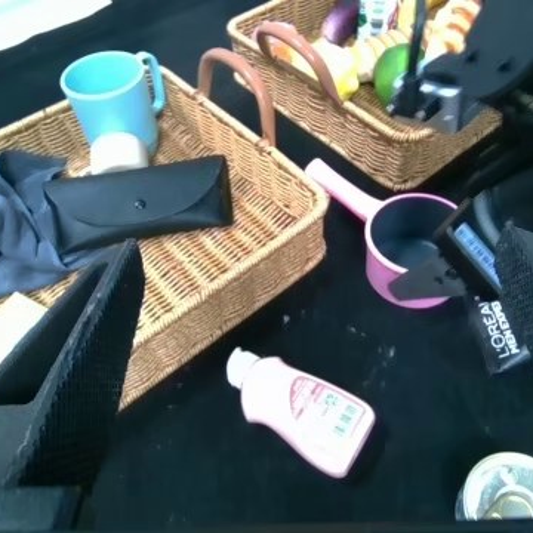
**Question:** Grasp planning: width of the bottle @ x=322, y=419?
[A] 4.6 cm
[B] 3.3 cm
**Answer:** A

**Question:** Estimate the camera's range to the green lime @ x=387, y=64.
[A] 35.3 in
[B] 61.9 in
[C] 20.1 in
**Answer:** C

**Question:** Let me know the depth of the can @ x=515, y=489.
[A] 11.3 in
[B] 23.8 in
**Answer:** A

